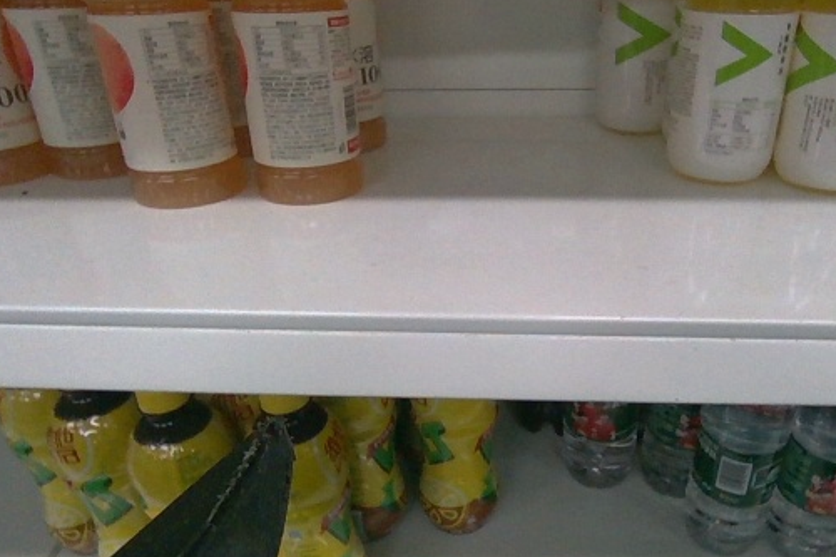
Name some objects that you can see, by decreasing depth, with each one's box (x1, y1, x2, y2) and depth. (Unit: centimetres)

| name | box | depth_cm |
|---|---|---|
| clear water bottle | [562, 401, 639, 488] | 57.4 |
| clear water bottle | [639, 405, 701, 498] | 56.7 |
| yellow tea bottle | [411, 398, 498, 534] | 52.2 |
| clear water bottle | [686, 405, 791, 555] | 50.0 |
| yellow tea bottle | [127, 391, 237, 519] | 41.4 |

